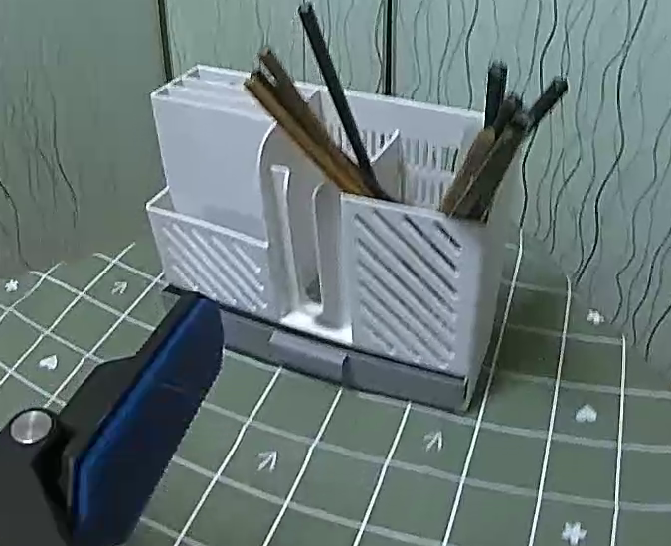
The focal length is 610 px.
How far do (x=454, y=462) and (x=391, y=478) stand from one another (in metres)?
0.042

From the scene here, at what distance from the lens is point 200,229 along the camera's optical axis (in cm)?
40.7

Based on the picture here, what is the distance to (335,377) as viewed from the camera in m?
0.415

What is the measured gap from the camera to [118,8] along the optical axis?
34.04 inches

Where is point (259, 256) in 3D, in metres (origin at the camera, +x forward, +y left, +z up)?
(0.393, 0.049, 0.010)

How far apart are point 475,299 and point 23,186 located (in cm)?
77.6

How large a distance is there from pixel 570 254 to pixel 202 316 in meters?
0.670

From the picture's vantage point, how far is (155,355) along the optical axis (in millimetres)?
101

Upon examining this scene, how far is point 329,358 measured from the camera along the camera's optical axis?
403 millimetres

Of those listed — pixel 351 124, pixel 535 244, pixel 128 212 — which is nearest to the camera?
pixel 351 124

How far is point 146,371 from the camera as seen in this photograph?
9.7 cm

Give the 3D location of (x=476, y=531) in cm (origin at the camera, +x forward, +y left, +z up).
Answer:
(33.8, -7.5, -15.8)

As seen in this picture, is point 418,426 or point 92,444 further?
point 418,426

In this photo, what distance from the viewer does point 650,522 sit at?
319 mm

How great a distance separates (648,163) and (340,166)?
0.422m

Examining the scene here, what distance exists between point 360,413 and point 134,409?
0.334 meters

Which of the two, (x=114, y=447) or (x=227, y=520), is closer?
(x=114, y=447)

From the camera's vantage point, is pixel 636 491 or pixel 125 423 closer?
pixel 125 423

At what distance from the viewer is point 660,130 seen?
55.1 cm

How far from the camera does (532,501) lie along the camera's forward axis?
349mm

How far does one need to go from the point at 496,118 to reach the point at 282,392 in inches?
10.66

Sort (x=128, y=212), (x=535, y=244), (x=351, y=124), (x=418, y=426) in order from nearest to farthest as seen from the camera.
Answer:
(x=351, y=124) < (x=418, y=426) < (x=535, y=244) < (x=128, y=212)

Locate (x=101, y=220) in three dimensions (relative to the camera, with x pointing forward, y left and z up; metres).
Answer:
(1.014, 0.410, 0.073)
